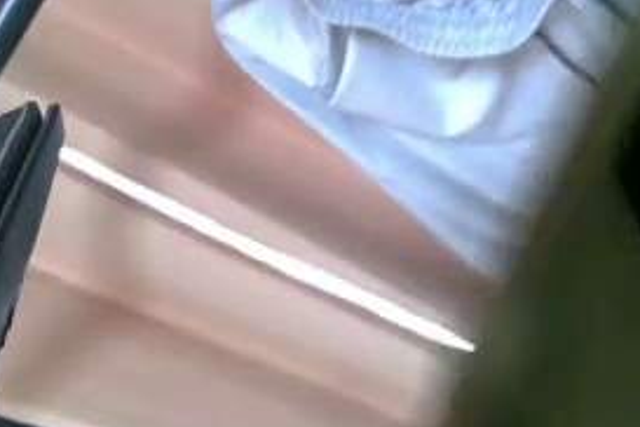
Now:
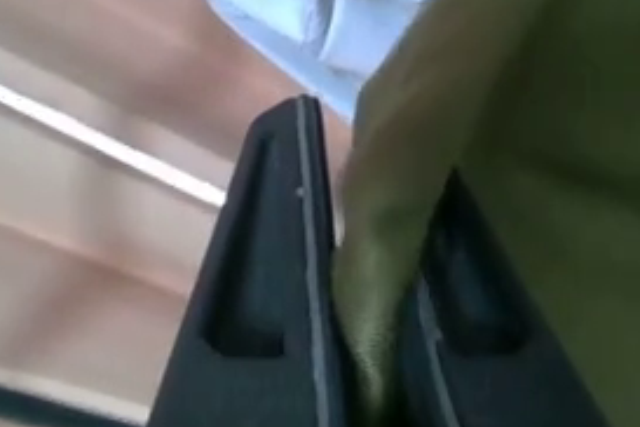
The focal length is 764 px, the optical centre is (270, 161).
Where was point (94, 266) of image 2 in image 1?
[105, 302]
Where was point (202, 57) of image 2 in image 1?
[215, 98]
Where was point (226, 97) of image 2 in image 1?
[238, 138]
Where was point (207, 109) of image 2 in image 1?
[219, 149]
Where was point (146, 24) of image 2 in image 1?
[161, 65]
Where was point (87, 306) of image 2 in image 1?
[94, 340]
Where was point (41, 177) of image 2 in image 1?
[53, 212]
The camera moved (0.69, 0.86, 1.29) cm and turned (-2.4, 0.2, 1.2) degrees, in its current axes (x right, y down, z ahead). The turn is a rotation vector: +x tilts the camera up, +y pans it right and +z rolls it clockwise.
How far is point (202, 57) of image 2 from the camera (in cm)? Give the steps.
Match in image 1: (215, 98)
Lens distortion: small
Without the rotation = (215, 98) rotated by (2.4, -0.2, -1.2) degrees = (210, 67)
Disparity in y = 67 − 57 = 10 px
Pixels from centre = 67 − 161 = -94 px
Depth = (focal length × move down − pixels from centre × move ahead) / disparity = (764 × 0.86 − (-94) × 1.29) / 10 = (657.04 − (-121.26)) / 10 = 778.3 / 10 = 77.8 cm
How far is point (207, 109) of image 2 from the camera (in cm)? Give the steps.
Match in image 1: (219, 149)
Lens distortion: small
Without the rotation = (219, 149) rotated by (2.4, -0.2, -1.2) degrees = (216, 118)
Disparity in x = 216 − 207 = 9 px, too small to triangulate
Depth ≈ 77.8 cm
